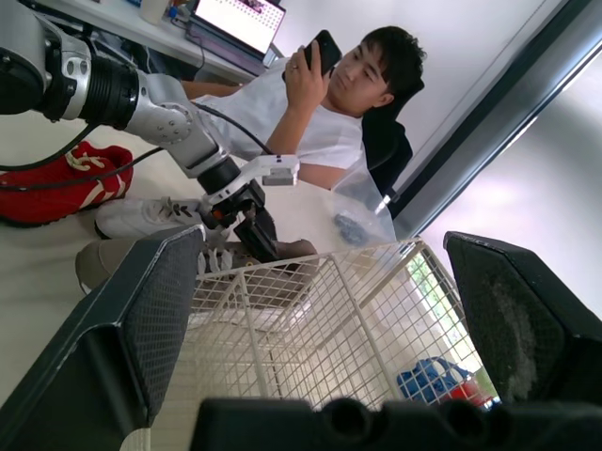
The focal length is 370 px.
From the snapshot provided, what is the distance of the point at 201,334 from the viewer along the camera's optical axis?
386 mm

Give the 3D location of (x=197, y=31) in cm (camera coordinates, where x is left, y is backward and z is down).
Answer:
(33.1, -116.8, -60.9)

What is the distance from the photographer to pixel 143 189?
0.52m

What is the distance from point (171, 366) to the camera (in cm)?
8.1

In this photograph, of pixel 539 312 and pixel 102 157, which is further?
pixel 102 157

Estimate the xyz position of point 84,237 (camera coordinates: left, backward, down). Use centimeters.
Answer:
(24.5, -41.3, 1.7)

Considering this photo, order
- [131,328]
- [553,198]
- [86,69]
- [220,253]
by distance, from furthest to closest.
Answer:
[553,198]
[220,253]
[86,69]
[131,328]

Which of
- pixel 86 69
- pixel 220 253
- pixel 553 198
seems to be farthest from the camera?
pixel 553 198

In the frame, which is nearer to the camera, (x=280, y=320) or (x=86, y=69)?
(x=86, y=69)

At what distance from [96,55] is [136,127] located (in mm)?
63

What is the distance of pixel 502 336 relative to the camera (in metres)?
0.07

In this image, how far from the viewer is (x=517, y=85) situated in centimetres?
97.7

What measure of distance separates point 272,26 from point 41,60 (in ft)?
3.76

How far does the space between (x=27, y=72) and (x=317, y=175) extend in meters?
0.73

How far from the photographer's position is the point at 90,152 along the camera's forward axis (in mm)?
436

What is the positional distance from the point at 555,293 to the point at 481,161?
1.18 meters

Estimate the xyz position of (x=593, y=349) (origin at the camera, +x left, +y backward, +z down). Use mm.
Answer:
(-47, -58, 20)

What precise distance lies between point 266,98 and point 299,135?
0.705 feet

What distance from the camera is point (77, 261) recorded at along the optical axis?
33.5cm

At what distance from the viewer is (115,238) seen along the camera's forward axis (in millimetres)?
411

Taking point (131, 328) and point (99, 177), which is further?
point (99, 177)

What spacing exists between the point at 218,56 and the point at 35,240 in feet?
3.12

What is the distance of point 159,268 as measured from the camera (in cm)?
7.3
